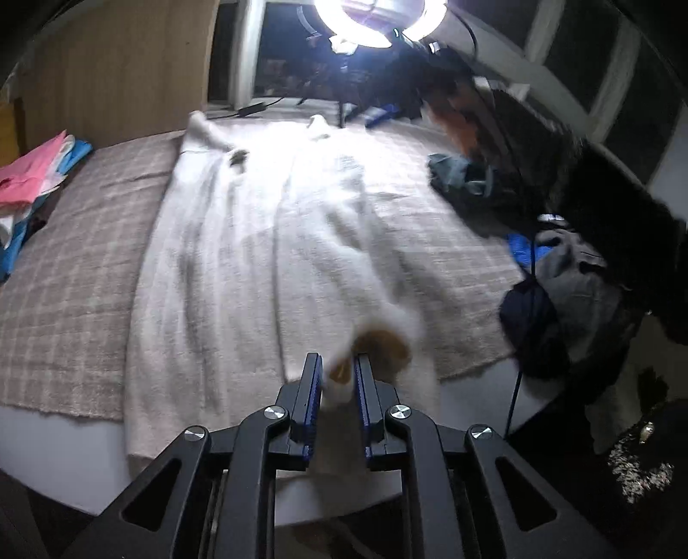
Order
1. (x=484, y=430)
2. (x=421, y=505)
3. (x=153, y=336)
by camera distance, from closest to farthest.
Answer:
1. (x=421, y=505)
2. (x=484, y=430)
3. (x=153, y=336)

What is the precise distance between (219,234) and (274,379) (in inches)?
5.67

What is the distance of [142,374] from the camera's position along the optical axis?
0.461 feet

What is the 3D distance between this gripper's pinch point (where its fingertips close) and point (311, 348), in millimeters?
57

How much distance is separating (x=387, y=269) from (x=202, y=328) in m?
0.168

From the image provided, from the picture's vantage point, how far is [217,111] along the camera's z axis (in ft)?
1.449

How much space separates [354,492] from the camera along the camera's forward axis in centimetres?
13.3

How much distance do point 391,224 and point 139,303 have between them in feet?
0.864

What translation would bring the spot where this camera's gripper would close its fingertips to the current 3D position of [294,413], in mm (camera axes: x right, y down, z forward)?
(-15, 5, -51)

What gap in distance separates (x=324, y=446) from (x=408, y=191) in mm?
327

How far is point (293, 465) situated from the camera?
0.065m

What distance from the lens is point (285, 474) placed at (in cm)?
13.2

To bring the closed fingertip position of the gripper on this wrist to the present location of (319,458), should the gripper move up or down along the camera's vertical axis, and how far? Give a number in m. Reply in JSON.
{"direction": "down", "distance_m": 0.071}

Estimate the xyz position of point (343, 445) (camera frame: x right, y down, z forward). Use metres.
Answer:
(0.002, 0.099, 0.148)

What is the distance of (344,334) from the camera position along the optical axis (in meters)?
0.195

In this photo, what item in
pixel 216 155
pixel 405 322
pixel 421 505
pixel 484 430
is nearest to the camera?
pixel 421 505

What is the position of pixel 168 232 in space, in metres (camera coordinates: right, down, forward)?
(-0.163, -0.055, 0.208)

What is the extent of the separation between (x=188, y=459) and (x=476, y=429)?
0.271 feet

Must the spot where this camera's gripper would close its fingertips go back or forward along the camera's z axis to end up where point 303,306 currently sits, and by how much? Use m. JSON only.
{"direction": "forward", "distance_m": 0.072}

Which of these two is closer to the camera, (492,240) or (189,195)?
(189,195)

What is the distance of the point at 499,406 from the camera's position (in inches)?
7.39

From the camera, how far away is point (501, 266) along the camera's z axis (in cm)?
30.0

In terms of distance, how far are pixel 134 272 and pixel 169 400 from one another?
0.126 metres

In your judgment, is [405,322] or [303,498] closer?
[303,498]

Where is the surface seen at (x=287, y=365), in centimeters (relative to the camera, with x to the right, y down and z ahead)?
(-3.6, 5.1, 17.3)

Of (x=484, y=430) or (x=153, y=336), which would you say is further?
(x=153, y=336)

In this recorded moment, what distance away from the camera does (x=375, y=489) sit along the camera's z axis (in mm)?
136
